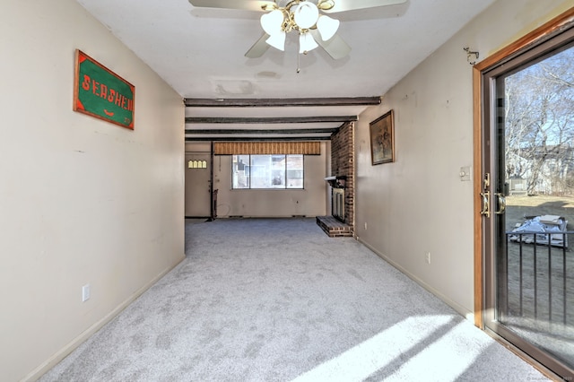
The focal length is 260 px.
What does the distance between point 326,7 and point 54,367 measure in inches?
104

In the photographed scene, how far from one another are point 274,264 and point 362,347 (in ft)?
6.14

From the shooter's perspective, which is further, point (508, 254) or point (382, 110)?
point (382, 110)

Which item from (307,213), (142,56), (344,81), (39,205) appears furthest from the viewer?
(307,213)

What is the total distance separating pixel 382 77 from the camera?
3.13 m

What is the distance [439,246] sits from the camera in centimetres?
243

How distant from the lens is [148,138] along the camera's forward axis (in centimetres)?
273

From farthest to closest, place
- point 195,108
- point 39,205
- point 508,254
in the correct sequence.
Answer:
1. point 195,108
2. point 508,254
3. point 39,205

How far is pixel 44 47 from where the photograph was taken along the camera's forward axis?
59.4 inches

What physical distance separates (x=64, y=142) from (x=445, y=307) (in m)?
3.16

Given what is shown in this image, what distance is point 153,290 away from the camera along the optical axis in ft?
8.64

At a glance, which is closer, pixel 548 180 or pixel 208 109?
pixel 548 180

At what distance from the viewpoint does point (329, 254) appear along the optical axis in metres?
3.95

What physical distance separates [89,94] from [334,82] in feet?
8.47

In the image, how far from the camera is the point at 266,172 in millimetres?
8266

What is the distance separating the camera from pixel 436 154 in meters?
2.46

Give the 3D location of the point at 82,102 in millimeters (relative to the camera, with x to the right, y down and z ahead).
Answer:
(-1416, -610, 1786)

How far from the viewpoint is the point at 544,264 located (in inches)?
68.8

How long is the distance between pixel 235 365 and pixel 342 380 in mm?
624

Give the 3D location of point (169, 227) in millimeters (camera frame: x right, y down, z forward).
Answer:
(-1480, 459, 3270)

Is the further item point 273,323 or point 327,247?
point 327,247

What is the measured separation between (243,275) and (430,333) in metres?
1.96

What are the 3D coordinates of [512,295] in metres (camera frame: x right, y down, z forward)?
(1.63, 0.76, 1.87)
